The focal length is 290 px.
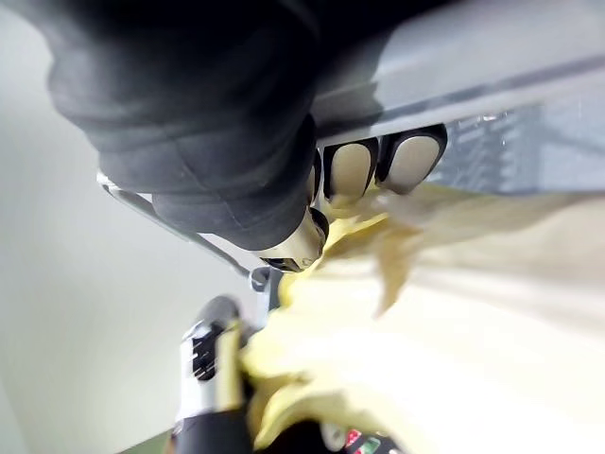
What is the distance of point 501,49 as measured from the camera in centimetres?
5.2

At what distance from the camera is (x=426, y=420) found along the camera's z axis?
0.379 ft

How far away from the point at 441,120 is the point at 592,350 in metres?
0.10

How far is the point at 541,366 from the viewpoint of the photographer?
9.9 centimetres

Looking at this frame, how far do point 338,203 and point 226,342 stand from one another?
133mm

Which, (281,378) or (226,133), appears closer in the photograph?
(226,133)

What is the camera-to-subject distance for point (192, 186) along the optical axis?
6.0 cm

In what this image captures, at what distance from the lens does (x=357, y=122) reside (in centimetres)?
7.3

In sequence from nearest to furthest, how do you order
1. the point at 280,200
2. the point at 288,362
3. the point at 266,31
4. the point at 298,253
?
the point at 266,31 < the point at 280,200 < the point at 298,253 < the point at 288,362

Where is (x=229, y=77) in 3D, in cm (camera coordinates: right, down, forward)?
(-1.0, -2.4, 4.3)

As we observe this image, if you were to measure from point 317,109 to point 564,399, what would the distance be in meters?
0.12

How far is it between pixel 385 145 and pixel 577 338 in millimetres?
105

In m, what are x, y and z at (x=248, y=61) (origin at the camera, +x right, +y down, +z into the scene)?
(-0.007, -0.027, 0.044)

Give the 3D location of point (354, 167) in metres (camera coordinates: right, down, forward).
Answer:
(0.018, -0.021, 0.087)

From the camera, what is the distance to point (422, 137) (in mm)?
79

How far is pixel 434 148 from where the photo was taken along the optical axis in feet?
0.27

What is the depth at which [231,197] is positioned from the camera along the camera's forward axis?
65 millimetres

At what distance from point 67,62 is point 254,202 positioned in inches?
1.57

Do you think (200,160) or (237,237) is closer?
(200,160)

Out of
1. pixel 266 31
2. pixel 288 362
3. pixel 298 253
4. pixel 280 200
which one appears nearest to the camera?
pixel 266 31

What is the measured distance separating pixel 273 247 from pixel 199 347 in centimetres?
13.5

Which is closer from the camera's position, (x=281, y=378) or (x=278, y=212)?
(x=278, y=212)

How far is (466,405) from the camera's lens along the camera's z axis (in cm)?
10.6
